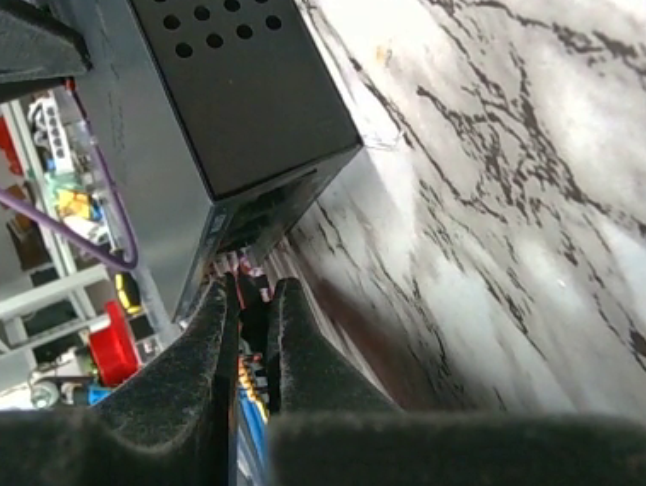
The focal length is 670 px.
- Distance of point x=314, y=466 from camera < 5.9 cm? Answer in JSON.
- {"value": true}
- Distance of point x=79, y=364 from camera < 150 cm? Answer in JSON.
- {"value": true}
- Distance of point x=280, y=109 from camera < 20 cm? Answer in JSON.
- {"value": true}
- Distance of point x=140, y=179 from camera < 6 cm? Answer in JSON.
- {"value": false}
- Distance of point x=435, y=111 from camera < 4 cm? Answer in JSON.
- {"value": false}
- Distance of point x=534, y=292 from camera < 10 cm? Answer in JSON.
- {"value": true}
